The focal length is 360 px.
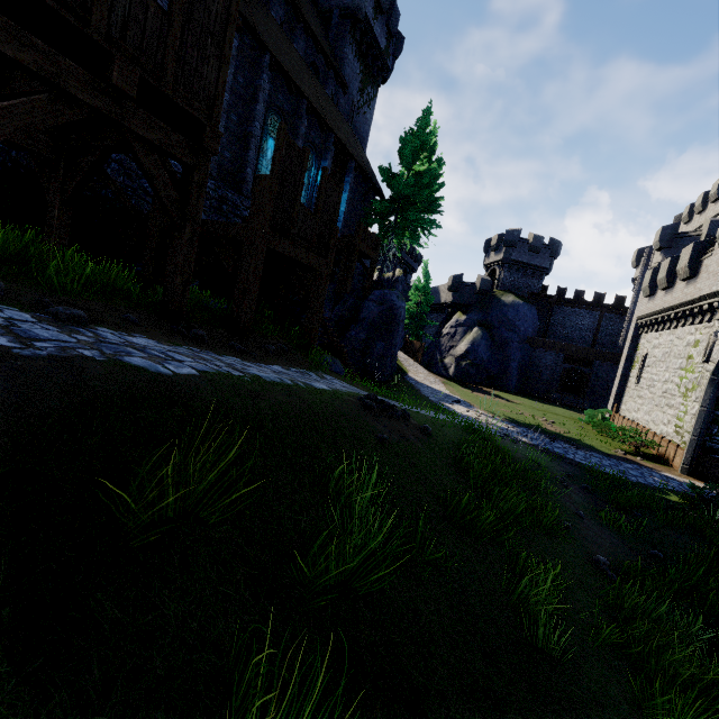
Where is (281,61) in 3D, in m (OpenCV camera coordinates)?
(-3.47, -13.27, 16.00)

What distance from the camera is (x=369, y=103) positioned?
30.1 meters

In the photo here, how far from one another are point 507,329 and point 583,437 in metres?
20.0

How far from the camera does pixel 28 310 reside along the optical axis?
3549mm

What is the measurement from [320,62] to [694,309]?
26.4 metres

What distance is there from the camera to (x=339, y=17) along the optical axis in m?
25.8

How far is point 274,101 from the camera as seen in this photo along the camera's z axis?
1662 centimetres

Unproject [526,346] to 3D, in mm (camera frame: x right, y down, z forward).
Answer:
(17257, -1336, 37188)

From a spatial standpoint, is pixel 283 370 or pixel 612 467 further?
pixel 612 467

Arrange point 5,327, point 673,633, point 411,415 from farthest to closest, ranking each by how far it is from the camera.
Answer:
point 411,415 > point 673,633 > point 5,327

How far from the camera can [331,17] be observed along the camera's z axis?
85.1 ft

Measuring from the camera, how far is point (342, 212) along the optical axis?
23.8 meters

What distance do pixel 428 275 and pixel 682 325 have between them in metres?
23.4

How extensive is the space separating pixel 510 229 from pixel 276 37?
3126 cm

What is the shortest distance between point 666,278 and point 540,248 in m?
20.0

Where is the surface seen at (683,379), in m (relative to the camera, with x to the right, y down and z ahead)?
(16.86, 1.02, 18.70)

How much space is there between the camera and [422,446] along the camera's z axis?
20.1ft

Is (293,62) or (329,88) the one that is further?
(329,88)

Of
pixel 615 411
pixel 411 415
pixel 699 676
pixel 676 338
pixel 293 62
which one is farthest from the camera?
pixel 615 411

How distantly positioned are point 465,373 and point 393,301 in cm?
1587

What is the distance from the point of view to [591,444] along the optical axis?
61.1 ft

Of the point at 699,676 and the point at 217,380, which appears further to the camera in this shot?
the point at 699,676

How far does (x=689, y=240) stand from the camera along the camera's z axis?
99.2 ft
